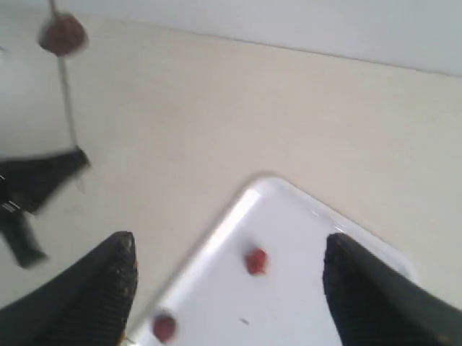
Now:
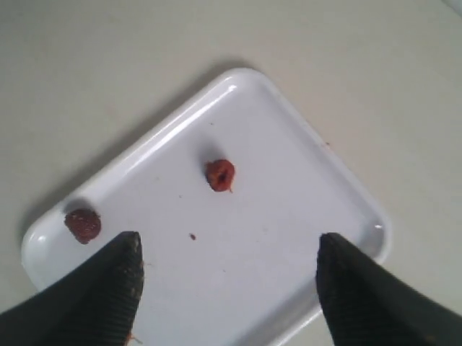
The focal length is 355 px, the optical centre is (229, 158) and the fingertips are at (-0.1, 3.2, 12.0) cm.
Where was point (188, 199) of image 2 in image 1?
[236, 288]
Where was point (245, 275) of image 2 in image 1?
out of view
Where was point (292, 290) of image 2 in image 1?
out of view
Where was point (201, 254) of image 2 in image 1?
[250, 335]
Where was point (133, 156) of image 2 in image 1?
[195, 264]
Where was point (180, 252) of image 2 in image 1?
[237, 338]
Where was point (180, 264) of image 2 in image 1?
out of view
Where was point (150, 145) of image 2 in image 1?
[206, 253]
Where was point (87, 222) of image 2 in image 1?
[166, 326]
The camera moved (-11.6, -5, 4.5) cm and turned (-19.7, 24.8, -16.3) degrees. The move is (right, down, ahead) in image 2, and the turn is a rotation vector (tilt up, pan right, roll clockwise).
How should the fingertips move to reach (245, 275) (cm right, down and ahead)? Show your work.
Match in image 1: out of view, so can't triangulate
Depth by eye ≈ 29.1 cm
Right of the camera = (x − centre x) × depth ÷ focal length = (245 − 229) × 29.1 ÷ 355 = 1.3 cm
Down from the camera = (y − centre y) × depth ÷ focal length = (275 − 158) × 29.1 ÷ 355 = 9.6 cm
Offset = (right, down, depth) − fingertips = (1.3, 9.6, 29.1) − (-0.1, 3.2, 12.0) = (1.4, 6.4, 17.1) cm
Is that point where the fingertips would close? no
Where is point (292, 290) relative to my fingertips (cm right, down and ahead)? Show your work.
Match in image 1: out of view, so can't triangulate
Depth by eye ≈ 28.6 cm
Right of the camera = (x − centre x) × depth ÷ focal length = (292 − 229) × 28.6 ÷ 355 = 5.1 cm
Down from the camera = (y − centre y) × depth ÷ focal length = (290 − 158) × 28.6 ÷ 355 = 10.6 cm
Offset = (right, down, depth) − fingertips = (5.1, 10.6, 28.6) − (-0.1, 3.2, 12.0) = (5.2, 7.4, 16.6) cm
Is that point where the fingertips would close? no
